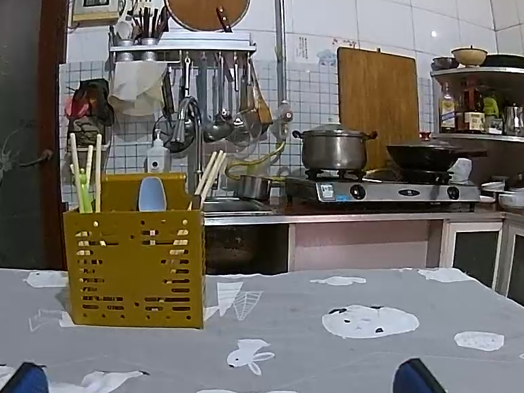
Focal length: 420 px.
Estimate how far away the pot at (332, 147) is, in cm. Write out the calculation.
Physical size ≈ 17.1 cm
Opposite edges: (332, 171), (335, 123)
Size in pixels = √((335 - 332)² + (171 - 123)²) = 48 px
Distance = focal length · physical size / size in pixels = 420 · 17.1 / 48 = 149.6 cm
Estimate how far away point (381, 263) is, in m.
1.382
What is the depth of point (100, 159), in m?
0.506
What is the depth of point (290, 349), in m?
0.393
